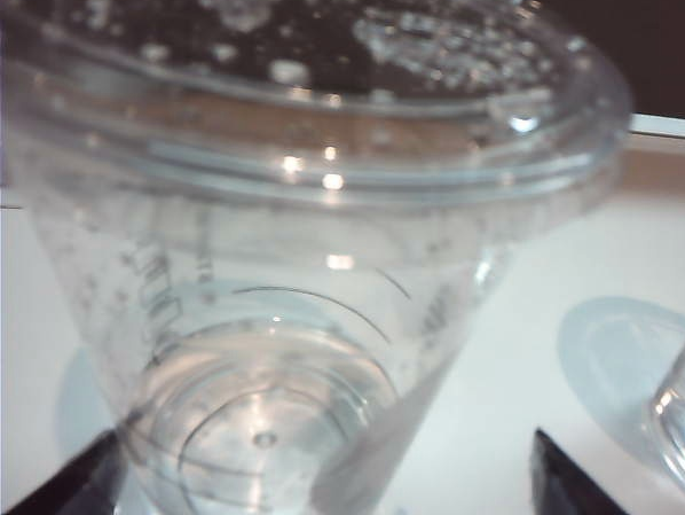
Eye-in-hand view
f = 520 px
- how far is the lid off the gripper centerline, left or right?
- 3.4 centimeters to the right
- How far ahead, along the approach direction, is the lid from the gripper fingers?
- 37.7 centimeters
